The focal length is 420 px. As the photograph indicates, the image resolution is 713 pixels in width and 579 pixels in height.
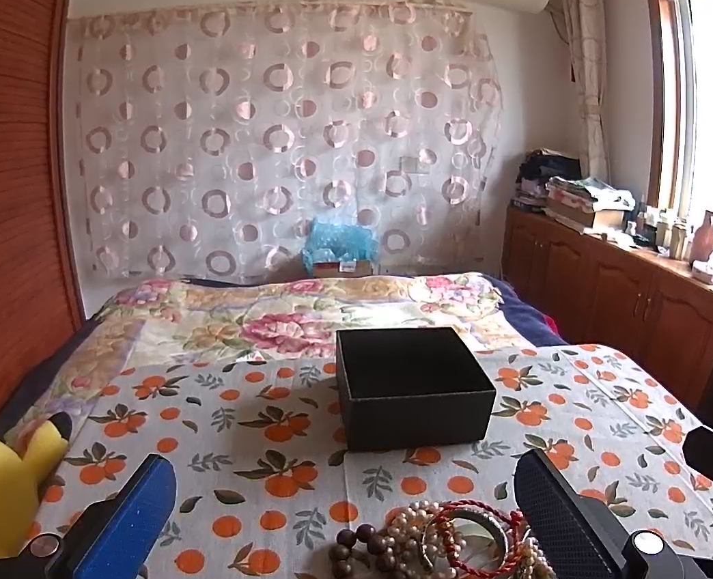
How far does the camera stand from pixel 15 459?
17.78 inches

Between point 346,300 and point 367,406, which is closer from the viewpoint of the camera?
point 367,406

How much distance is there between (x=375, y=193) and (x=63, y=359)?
172.1 centimetres

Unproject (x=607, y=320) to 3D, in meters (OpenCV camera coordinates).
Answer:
(1.061, 0.104, 1.548)

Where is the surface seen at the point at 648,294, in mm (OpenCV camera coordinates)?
(1103, -14, 1314)

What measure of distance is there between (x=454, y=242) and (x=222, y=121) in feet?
4.569

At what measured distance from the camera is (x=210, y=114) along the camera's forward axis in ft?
6.218

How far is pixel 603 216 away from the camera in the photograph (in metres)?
1.662

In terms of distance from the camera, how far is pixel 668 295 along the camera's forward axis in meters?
1.211

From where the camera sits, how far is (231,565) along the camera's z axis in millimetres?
225

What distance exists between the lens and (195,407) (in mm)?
390

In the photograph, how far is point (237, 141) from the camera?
197.0cm

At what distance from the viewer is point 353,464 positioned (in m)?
0.327

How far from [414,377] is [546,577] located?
0.265 m

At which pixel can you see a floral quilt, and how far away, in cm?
(291, 311), 135.6 cm

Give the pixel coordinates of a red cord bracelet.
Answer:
(472,539)

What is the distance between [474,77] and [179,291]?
1844 millimetres

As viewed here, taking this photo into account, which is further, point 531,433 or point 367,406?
point 531,433

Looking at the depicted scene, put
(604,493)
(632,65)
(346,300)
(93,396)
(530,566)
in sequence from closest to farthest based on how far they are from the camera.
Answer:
(530,566) < (604,493) < (93,396) < (346,300) < (632,65)
